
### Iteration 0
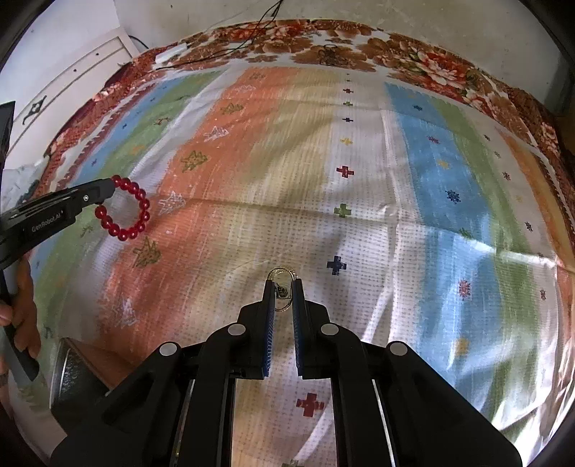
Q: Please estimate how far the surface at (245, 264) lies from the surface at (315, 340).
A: 0.127 m
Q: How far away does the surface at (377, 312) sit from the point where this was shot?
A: 0.162 m
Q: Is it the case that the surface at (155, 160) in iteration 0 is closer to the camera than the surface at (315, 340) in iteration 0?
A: nope

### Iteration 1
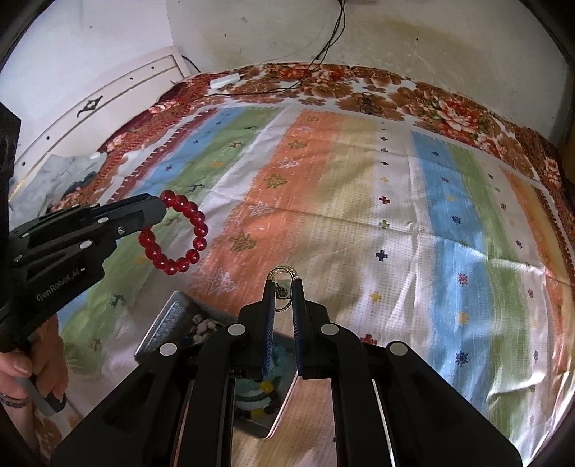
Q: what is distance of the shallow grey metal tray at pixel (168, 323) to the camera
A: 0.189 m
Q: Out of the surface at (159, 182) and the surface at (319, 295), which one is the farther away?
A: the surface at (159, 182)
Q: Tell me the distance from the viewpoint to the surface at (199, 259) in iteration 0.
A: 0.196 m
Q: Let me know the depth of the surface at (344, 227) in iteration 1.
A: 0.310 m
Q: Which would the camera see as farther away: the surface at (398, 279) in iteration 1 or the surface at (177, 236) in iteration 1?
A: the surface at (177, 236) in iteration 1
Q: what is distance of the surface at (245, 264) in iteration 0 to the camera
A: 0.191 m
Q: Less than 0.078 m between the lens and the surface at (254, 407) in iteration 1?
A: nope
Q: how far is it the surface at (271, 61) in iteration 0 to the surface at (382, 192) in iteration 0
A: 0.481 m
